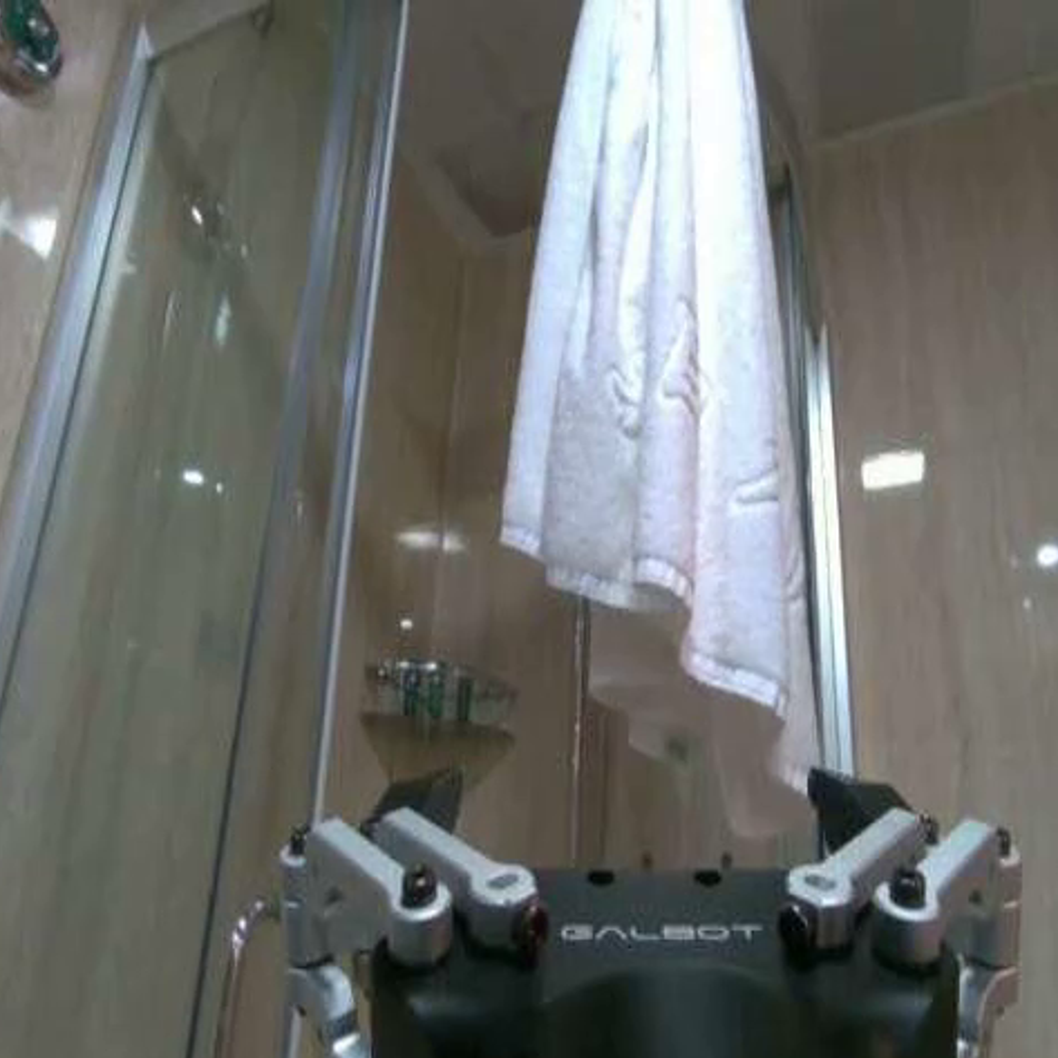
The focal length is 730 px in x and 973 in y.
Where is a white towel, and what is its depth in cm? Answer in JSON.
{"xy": [654, 497], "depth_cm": 59.0}
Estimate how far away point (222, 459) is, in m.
0.80
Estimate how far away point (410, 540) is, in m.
1.63
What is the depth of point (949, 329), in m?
1.41
